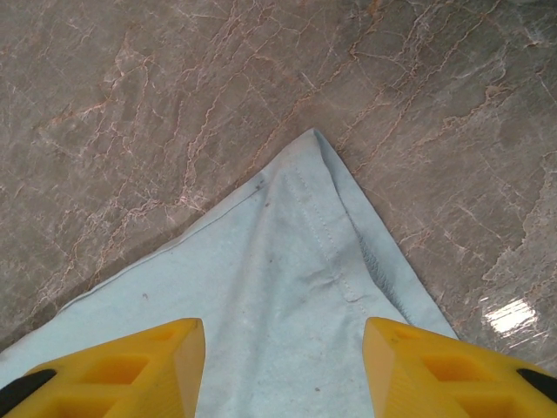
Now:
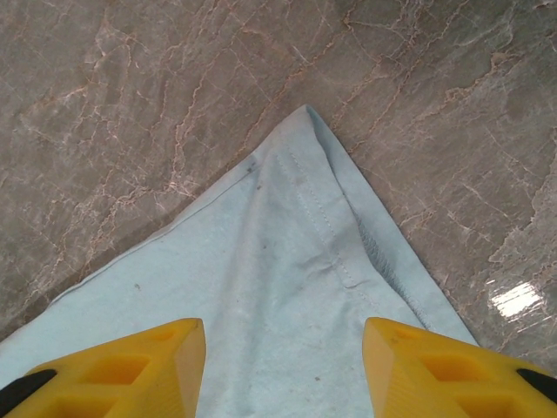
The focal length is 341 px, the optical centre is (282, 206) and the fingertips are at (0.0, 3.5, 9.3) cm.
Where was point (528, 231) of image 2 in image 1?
[520, 251]
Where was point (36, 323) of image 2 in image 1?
[43, 329]
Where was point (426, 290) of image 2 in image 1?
[423, 305]
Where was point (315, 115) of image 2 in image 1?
[322, 138]
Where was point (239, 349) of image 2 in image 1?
[243, 359]
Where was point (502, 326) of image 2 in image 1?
[495, 341]
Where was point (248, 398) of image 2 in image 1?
[249, 407]
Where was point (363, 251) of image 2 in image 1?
[364, 267]
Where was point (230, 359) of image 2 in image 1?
[234, 368]
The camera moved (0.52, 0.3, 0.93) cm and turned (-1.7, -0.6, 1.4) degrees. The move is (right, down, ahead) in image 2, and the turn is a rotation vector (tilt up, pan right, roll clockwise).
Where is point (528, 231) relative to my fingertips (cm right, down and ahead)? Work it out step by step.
In image 1: (520, 251)
Lens distortion: small
Without the rotation = (520, 251) rotated by (1.7, 0.6, -1.4) degrees = (525, 235)
Disparity in y = 235 - 231 = 4 px, too small to triangulate
Estimated depth ~ 15.8 cm
Right of the camera ~ 11.6 cm
Down from the camera ~ 1.2 cm
Offset = (right, down, depth) - fingertips = (11.6, 1.2, 15.8) - (0.0, 3.5, 9.3) = (11.6, -2.3, 6.5) cm
If I closed now, would that point be between the fingertips? no
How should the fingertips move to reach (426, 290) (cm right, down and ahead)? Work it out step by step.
In image 1: (423, 305)
Lens distortion: small
Without the rotation = (423, 305) rotated by (1.7, 0.6, -1.4) degrees = (428, 291)
Disparity in x = 428 - 426 = 2 px, too small to triangulate
Estimated depth ~ 16.9 cm
Right of the camera = (x - centre x) * depth / focal length = (426 - 282) * 16.9 / 341 = 7.1 cm
Down from the camera = (y - centre y) * depth / focal length = (290 - 206) * 16.9 / 341 = 4.2 cm
Offset = (right, down, depth) - fingertips = (7.1, 4.2, 16.9) - (0.0, 3.5, 9.3) = (7.1, 0.7, 7.6) cm
If I closed now, would that point be between the fingertips? no
